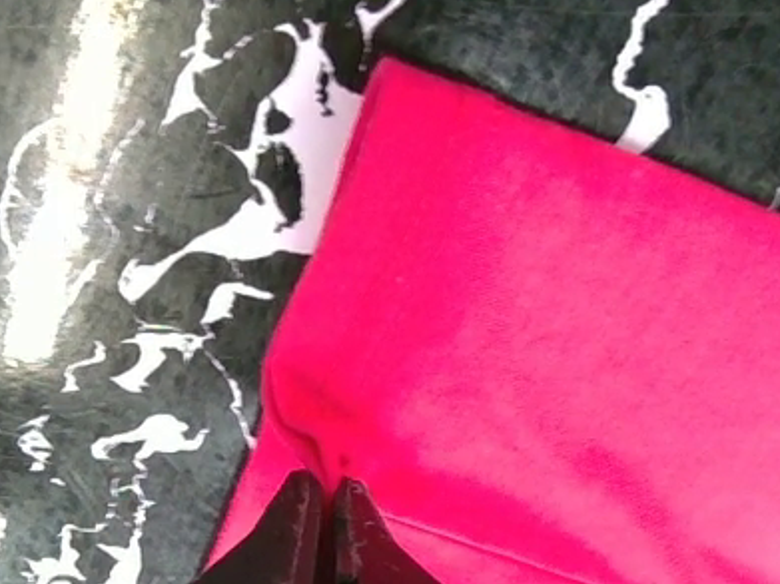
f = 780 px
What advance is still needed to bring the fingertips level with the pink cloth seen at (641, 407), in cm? 2.1 centimetres.
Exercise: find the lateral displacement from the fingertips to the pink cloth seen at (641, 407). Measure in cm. Right: 6.4 centimetres.
